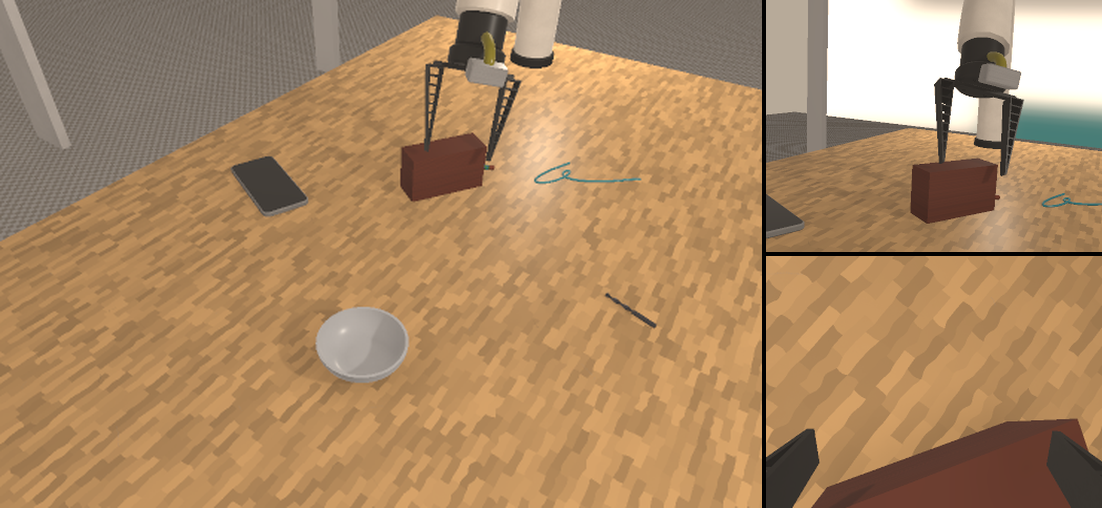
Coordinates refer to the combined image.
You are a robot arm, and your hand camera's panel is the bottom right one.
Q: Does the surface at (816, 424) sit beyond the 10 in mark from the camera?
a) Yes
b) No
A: b
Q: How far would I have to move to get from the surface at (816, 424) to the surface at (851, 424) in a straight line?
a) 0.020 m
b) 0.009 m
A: a
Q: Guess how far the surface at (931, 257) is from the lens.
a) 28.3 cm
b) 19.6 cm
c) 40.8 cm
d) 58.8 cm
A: b
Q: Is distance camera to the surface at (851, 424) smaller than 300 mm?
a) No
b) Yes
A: b
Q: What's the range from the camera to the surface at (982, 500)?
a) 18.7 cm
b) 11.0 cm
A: b
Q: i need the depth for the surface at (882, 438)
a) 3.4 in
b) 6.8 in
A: b
